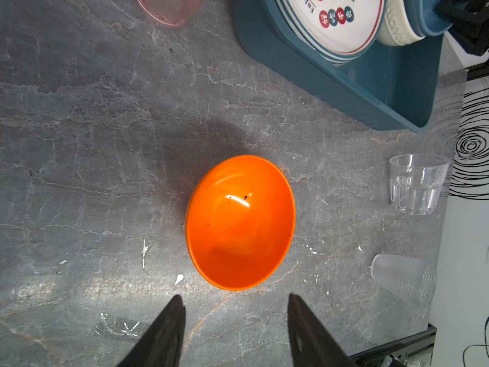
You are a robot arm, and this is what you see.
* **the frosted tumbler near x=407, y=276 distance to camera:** 34.2 centimetres
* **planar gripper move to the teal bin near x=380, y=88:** 26.5 centimetres right, 7.1 centimetres up
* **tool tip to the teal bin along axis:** 34.1 centimetres
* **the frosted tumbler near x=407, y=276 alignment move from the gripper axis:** 28.8 centimetres right, 19.0 centimetres down
